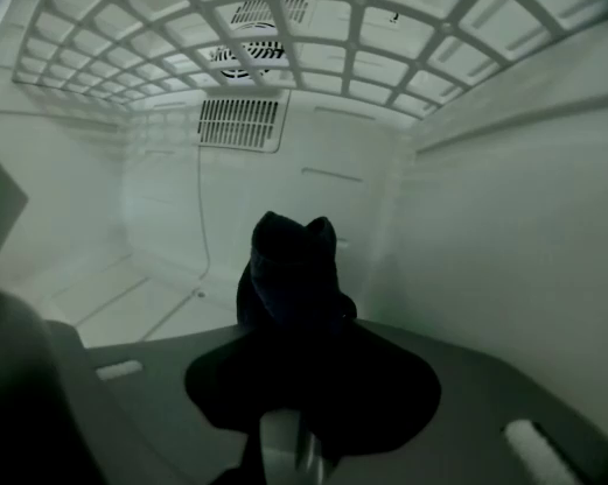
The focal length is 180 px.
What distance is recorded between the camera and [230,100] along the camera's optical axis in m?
0.144

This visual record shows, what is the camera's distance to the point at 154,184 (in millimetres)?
180

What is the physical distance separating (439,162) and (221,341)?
15.2 centimetres

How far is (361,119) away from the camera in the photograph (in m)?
0.134

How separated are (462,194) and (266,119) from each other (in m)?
0.171

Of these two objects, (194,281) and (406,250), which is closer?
(406,250)

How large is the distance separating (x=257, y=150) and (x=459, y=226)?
0.562 ft

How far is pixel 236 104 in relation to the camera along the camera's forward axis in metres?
0.145

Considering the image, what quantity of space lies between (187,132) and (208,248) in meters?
0.136

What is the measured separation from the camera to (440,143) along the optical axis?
0.085 metres

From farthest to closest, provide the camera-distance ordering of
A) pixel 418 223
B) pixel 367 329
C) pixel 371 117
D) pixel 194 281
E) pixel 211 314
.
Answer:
pixel 194 281, pixel 211 314, pixel 371 117, pixel 418 223, pixel 367 329

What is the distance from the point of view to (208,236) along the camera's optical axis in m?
0.189

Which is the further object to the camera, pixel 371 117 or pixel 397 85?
pixel 371 117

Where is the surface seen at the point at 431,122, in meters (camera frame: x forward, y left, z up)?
(0.093, -0.092, 0.087)

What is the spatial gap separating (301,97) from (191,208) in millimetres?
165

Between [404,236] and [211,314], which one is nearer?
[404,236]

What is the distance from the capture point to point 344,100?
13.1 centimetres

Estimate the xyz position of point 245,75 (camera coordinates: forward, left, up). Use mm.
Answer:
(123, 58, 157)

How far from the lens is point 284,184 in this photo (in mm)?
162

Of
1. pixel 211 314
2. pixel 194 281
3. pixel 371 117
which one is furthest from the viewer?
pixel 194 281

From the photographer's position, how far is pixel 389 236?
15.2 centimetres

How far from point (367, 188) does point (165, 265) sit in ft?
0.827

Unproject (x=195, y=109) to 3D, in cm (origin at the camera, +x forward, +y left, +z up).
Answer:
(14.9, 12.3, 14.5)
